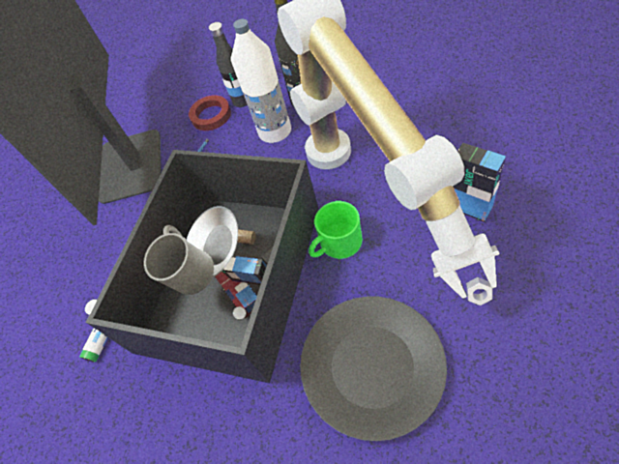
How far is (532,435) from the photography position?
0.762 metres

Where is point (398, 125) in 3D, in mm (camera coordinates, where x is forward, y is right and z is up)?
(729, 139, 166)

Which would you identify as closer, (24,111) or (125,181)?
(24,111)

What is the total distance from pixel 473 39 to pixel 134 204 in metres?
1.008

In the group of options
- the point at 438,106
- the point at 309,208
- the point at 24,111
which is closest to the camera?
the point at 24,111

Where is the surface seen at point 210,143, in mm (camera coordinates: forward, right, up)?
(1251, -263, 235)

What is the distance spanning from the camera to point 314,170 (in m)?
1.139

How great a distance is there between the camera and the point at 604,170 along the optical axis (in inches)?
39.50

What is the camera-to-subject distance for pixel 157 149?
1.259 m

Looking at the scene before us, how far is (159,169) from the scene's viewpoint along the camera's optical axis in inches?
47.90

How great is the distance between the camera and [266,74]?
105.0 centimetres

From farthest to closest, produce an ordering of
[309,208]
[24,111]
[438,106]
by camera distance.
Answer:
[438,106]
[309,208]
[24,111]

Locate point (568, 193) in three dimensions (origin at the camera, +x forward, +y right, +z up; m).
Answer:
(0.988, 0.543, 0.080)

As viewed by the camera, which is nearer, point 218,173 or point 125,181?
point 218,173

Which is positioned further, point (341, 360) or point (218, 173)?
point (218, 173)

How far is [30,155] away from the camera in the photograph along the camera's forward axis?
803mm

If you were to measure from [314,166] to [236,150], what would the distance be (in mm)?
222

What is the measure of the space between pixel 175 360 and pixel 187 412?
99 mm

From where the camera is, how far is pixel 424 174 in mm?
696

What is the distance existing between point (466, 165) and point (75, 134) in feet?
2.604

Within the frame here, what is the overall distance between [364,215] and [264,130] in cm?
34.7

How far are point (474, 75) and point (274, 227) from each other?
26.03 inches

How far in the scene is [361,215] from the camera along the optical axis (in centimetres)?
104.7
